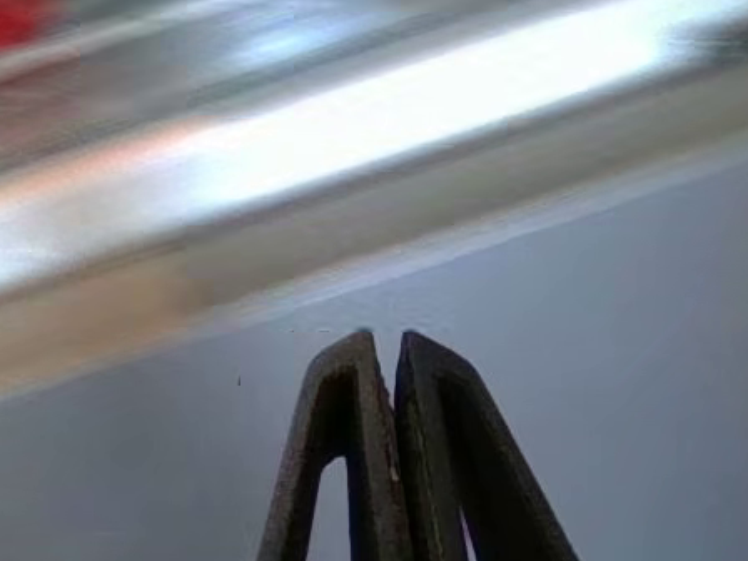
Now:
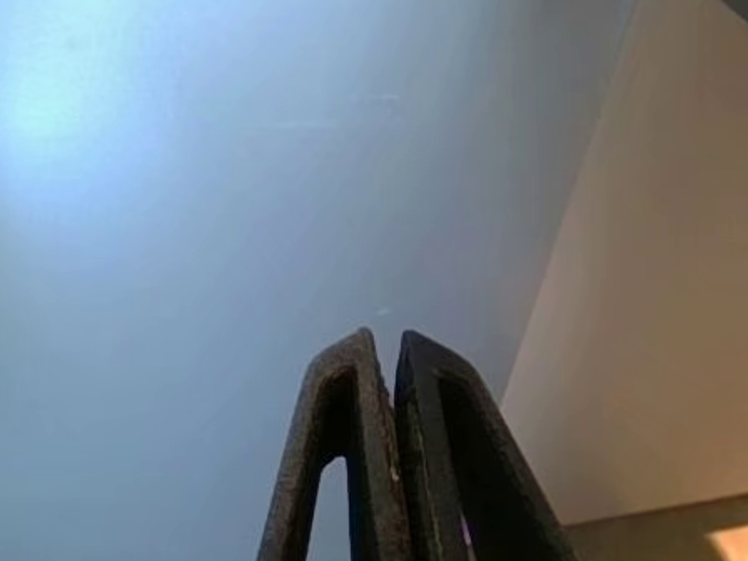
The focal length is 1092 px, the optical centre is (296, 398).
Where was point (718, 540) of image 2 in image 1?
out of view
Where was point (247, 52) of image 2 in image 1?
[573, 309]
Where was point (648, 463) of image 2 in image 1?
out of view
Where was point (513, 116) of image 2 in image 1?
out of view
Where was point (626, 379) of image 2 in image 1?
out of view
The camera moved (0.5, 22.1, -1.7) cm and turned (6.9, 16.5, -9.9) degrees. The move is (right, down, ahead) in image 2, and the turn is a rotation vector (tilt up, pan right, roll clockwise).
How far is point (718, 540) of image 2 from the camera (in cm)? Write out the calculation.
In image 1: out of view, so can't triangulate
Depth ≈ 133.5 cm
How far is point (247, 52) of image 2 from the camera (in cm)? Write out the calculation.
In image 1: (573, 309)
Lens distortion: small
Without the rotation = (573, 309) rotated by (-6.9, -16.5, 9.9) degrees = (253, 462)
Disparity in y = 462 − 52 = 410 px
Pixels from centre = 462 − 398 = 64 px
Depth = (focal length × move down − pixels from centre × move ahead) / disparity = (1092 × 22.1 − 64 × (-1.7)) / 410 = (24133.2 − (-108.8)) / 410 = 24242 / 410 = 59.1 cm
